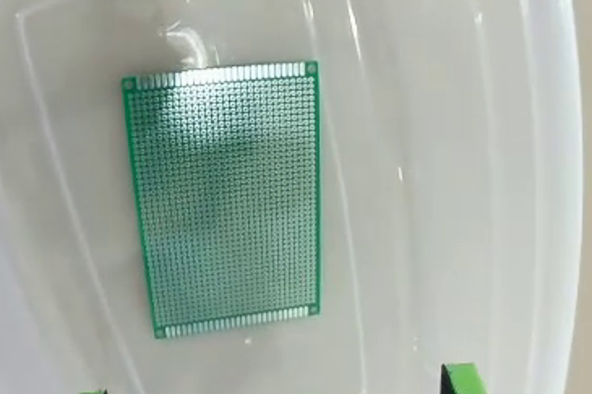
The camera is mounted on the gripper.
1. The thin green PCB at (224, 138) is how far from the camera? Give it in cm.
I'd estimate 24.5 centimetres.
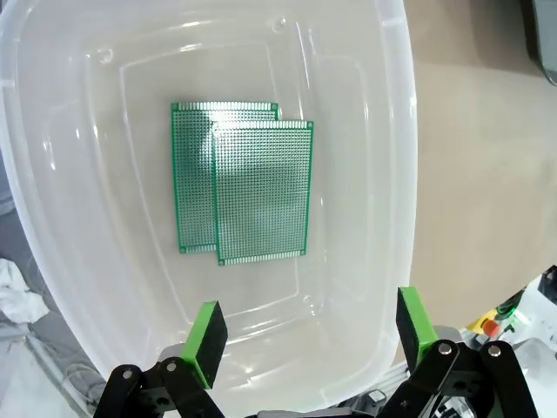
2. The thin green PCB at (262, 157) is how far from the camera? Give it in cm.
I'd estimate 25.0 centimetres.
